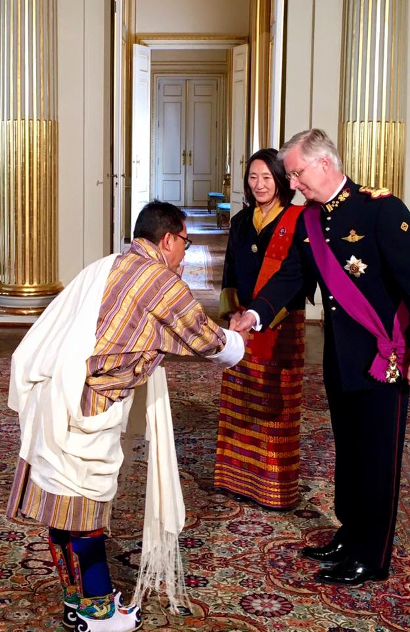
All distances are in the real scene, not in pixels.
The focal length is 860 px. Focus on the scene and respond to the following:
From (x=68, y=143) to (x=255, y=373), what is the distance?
5.26m

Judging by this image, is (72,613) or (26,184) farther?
(26,184)

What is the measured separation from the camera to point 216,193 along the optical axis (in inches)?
733

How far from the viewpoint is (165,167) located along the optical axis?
2052 cm

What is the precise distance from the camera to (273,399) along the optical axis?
3.85m

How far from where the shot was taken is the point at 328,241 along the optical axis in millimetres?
3096

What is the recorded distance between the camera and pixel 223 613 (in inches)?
115

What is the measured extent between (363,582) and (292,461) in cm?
82

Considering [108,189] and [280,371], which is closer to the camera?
[280,371]

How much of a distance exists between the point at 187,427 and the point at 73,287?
2.60 metres

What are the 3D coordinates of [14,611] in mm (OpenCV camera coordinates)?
(-643, 996, 2908)

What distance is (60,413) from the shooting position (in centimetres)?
247

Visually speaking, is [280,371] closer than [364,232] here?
No

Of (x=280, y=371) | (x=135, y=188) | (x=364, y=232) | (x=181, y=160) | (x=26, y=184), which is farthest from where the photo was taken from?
(x=181, y=160)

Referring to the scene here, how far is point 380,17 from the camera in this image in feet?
24.7

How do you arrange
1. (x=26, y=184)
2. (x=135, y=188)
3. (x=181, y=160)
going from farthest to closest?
(x=181, y=160), (x=135, y=188), (x=26, y=184)

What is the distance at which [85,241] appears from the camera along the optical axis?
8648 mm

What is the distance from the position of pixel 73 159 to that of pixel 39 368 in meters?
6.30

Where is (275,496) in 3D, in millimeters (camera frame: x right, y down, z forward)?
(318, 809, 3871)

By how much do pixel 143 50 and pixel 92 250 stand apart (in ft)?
15.9

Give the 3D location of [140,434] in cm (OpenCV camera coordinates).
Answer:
(-37, 68, 495)

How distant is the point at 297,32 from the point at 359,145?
1.39 meters

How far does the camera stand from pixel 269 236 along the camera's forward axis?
3.76 m
